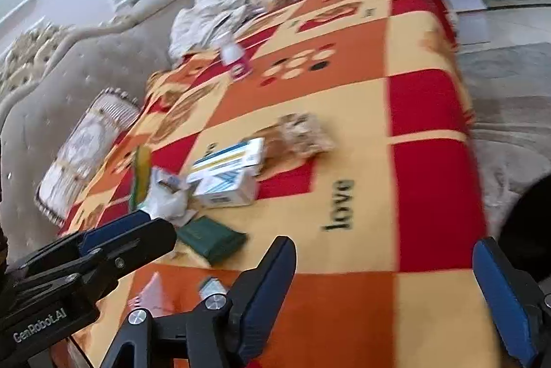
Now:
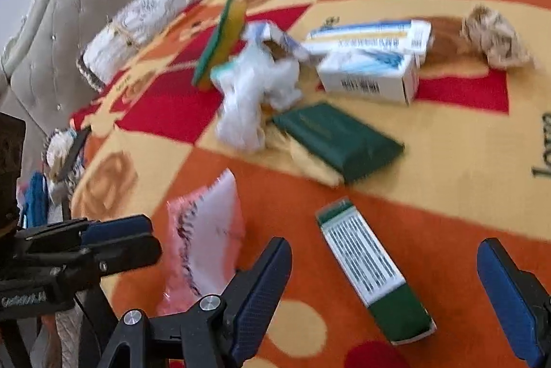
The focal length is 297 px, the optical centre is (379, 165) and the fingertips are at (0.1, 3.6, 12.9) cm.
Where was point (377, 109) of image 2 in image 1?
[234, 212]
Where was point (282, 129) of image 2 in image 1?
[180, 239]
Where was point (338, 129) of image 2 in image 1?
[206, 233]
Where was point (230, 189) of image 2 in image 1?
[158, 282]
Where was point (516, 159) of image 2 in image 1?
[313, 223]
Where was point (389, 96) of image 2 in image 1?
[237, 202]
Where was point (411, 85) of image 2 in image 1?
[250, 190]
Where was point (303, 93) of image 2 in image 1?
[195, 211]
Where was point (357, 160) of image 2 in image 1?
[216, 250]
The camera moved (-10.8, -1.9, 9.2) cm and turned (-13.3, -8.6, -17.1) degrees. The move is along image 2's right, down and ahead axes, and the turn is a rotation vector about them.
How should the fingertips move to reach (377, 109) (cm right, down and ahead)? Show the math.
Same point in image 1: (234, 212)
Lens distortion: too large to triangulate
Depth by eye ≈ 21.6 cm
Right of the camera = (x − centre x) × depth ÷ focal length = (377 − 379) × 21.6 ÷ 297 = -0.1 cm
Down from the camera = (y − centre y) × depth ÷ focal length = (109 − 165) × 21.6 ÷ 297 = -4.1 cm
From the fingertips = (right, down, depth) − fingertips = (-0.1, -4.1, 21.6) − (0.1, 3.6, 12.9) = (-0.2, -7.7, 8.7) cm
Between the fingers? no
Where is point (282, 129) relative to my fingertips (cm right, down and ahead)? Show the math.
Same point in image 1: (180, 239)
Lens distortion: too large to triangulate
Depth by eye ≈ 19.7 cm
Right of the camera ≈ -6.7 cm
Down from the camera ≈ -2.5 cm
From the fingertips = (right, down, depth) − fingertips = (-6.7, -2.5, 19.7) − (0.1, 3.6, 12.9) = (-6.8, -6.1, 6.8) cm
Between the fingers? no
